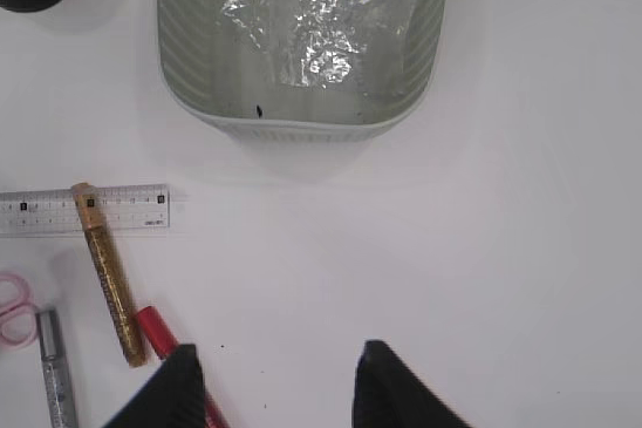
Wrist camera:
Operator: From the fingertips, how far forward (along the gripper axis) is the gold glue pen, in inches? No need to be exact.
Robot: 10 inches
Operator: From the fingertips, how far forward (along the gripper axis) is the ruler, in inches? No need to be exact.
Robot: 11 inches
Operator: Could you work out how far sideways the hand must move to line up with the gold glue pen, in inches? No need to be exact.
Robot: left by 4 inches
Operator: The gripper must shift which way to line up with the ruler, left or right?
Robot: left
